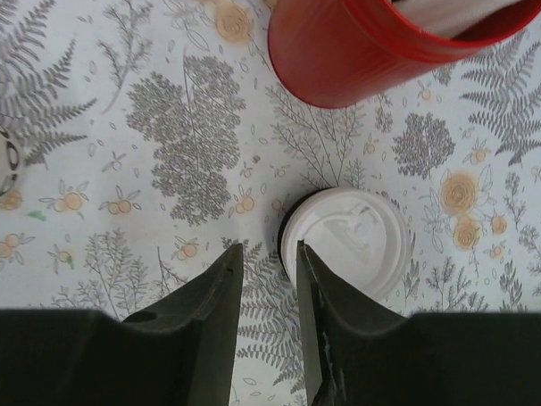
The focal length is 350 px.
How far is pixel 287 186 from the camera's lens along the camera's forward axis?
29.5 centimetres

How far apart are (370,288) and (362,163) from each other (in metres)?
0.108

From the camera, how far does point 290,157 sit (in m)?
0.294

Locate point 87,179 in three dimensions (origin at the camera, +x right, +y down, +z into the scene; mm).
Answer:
(-137, -17, 263)

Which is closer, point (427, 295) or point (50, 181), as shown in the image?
point (50, 181)

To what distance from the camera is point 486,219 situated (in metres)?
0.338

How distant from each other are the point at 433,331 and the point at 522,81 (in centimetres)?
39.7

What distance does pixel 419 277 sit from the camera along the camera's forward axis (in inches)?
12.96

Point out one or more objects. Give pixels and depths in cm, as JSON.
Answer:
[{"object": "white lid", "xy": [348, 243], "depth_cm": 26.7}]

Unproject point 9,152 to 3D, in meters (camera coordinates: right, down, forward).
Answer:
(-0.176, -0.034, 0.235)

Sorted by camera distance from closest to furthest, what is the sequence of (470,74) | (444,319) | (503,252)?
1. (444,319)
2. (470,74)
3. (503,252)

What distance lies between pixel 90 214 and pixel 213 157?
103 mm

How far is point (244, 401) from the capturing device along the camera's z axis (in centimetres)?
30.5

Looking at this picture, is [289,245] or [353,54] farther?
[289,245]

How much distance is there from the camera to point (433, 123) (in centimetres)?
31.7

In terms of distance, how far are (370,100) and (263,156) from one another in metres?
0.107

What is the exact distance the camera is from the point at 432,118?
1.039 feet

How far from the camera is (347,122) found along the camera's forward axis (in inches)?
11.84
